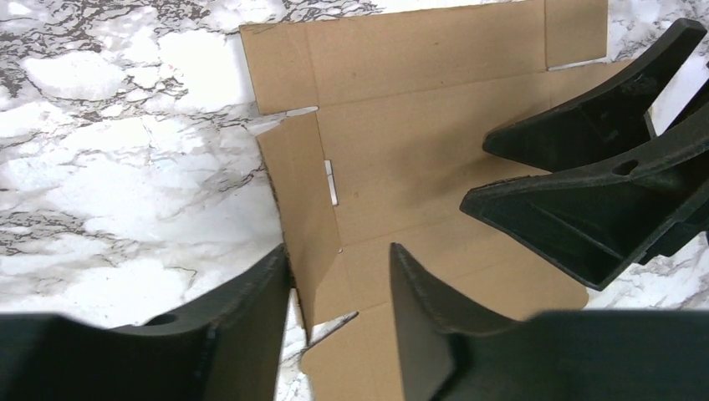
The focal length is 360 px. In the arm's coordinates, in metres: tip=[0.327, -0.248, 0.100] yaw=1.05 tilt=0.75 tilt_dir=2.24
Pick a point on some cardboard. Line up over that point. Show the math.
Cardboard: pixel (417, 78)
Where the gripper would land: (305, 215)
Gap right in the picture ~ 0.077 m
Gap up in the picture ~ 0.082 m
Picture right, in the arm's axes = (cos(yaw), sin(yaw)) = (cos(1.05), sin(1.05)) = (0.498, 0.867)
Picture up, in the arm's axes = (-sin(yaw), cos(yaw)) = (-0.867, 0.498)
Move = gap right * picture right + gap up * picture up = 0.077 * (0.498, 0.867) + 0.082 * (-0.867, 0.498) = (-0.033, 0.108) m
New position = tip + move = (0.327, -0.248) + (-0.033, 0.108) = (0.294, -0.140) m
Distance to move = sqrt((-0.033)**2 + 0.108**2) = 0.113 m
Lined up to begin with (within 0.02 m)? 0.113 >= 0.02, so no
